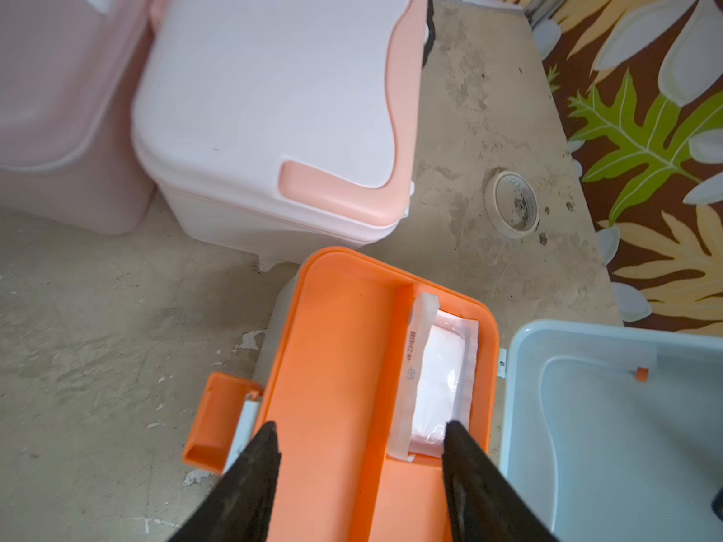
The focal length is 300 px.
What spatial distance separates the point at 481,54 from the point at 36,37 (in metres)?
0.54

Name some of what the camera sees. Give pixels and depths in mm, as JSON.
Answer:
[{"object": "gauze", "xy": [440, 376], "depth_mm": 229}]

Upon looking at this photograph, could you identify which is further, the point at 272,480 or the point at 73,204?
the point at 73,204

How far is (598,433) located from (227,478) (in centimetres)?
24.6

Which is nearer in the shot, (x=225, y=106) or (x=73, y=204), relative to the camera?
(x=225, y=106)

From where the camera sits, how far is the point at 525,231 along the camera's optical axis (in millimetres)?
436

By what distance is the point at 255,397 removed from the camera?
0.17 meters

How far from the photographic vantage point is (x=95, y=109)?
0.477ft

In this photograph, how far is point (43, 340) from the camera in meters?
0.23

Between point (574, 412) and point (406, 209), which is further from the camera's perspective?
point (574, 412)

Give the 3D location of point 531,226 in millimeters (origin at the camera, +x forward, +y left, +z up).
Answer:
(442, -248, 61)

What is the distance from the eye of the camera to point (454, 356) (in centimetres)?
23.7

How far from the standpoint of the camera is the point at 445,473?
0.308 ft

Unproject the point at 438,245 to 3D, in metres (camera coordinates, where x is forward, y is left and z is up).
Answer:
(0.386, -0.099, 0.030)

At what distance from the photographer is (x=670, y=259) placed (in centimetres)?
48.9

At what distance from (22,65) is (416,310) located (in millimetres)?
218

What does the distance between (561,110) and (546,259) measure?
13.28 inches

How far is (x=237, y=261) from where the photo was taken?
0.955 ft
